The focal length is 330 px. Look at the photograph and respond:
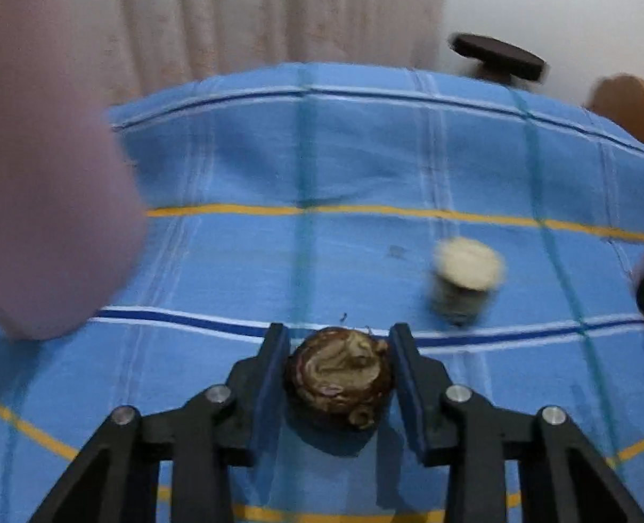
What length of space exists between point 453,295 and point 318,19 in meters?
1.16

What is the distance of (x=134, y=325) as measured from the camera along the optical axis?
0.14m

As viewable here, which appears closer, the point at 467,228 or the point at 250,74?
the point at 467,228

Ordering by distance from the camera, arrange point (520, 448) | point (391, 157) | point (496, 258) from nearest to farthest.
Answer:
point (520, 448), point (496, 258), point (391, 157)

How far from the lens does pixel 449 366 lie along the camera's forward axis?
134 mm

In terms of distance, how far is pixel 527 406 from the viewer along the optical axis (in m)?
0.12

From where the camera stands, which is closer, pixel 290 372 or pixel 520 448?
pixel 520 448

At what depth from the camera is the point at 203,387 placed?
0.413 feet

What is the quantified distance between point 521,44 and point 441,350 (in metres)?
2.47

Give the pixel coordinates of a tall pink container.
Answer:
[28, 206]

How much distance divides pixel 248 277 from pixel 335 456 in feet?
0.32

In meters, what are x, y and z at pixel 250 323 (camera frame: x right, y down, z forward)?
(-0.033, 0.029, 0.148)

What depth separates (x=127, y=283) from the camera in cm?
16.5

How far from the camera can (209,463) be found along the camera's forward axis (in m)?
0.06

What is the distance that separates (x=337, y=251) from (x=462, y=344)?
81mm

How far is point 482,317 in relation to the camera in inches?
5.92

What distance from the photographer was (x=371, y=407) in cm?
9.7

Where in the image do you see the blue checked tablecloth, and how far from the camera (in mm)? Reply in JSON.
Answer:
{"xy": [348, 153], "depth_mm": 194}

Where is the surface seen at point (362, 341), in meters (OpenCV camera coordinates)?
(0.013, 0.026, 0.103)
